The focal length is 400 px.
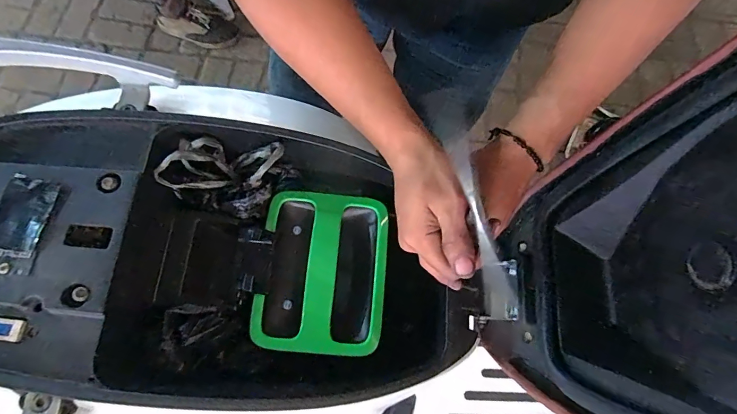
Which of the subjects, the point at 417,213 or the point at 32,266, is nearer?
the point at 417,213

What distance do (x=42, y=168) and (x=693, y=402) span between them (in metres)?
0.596

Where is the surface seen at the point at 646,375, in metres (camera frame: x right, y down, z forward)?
(0.242, 0.147, 0.352)

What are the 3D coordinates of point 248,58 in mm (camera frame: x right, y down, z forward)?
(-422, -522, 1417)

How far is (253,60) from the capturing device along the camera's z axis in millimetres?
1410

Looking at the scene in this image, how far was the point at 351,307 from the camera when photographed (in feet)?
1.516

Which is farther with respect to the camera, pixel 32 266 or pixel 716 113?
pixel 32 266

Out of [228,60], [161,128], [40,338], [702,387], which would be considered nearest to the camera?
[702,387]

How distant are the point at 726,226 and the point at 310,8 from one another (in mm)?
365

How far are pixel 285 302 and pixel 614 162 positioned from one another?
37.3cm

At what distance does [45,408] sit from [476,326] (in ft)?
1.394

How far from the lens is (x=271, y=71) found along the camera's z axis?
683 millimetres

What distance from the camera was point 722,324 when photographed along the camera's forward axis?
0.293 m

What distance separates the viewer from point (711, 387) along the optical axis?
0.298m

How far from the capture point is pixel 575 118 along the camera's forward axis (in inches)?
14.88

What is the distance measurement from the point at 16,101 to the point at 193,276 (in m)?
1.370

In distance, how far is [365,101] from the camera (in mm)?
338

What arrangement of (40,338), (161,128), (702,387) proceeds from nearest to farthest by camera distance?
1. (702,387)
2. (40,338)
3. (161,128)

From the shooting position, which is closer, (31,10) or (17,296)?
(17,296)

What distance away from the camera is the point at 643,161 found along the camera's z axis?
15.04 inches

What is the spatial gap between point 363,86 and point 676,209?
11.50 inches

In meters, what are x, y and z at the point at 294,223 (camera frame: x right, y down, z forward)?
(-0.087, 0.019, 0.476)

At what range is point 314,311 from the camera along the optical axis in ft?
1.405
